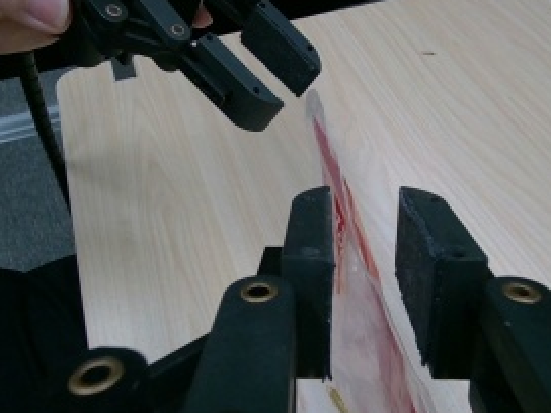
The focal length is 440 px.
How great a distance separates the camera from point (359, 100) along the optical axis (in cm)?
42.8

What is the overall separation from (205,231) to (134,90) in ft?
0.605

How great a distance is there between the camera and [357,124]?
1.346 feet

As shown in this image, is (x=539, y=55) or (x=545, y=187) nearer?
(x=545, y=187)

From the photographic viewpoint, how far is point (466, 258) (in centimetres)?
7.3

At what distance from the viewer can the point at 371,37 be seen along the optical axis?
0.483 metres

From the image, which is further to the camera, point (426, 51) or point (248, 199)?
point (426, 51)

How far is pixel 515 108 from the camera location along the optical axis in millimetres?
413

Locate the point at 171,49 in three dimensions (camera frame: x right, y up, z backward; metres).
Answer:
(-0.039, 0.059, -0.170)

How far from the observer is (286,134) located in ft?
1.335

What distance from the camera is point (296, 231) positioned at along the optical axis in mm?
84

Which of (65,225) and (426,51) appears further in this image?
(65,225)

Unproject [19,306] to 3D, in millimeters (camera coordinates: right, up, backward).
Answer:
(-213, -84, -397)

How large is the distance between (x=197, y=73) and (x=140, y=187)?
0.742 feet

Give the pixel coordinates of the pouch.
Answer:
[355, 288]

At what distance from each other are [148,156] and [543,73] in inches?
16.19

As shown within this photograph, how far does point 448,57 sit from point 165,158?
31.4 cm

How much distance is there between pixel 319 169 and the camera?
0.383 metres
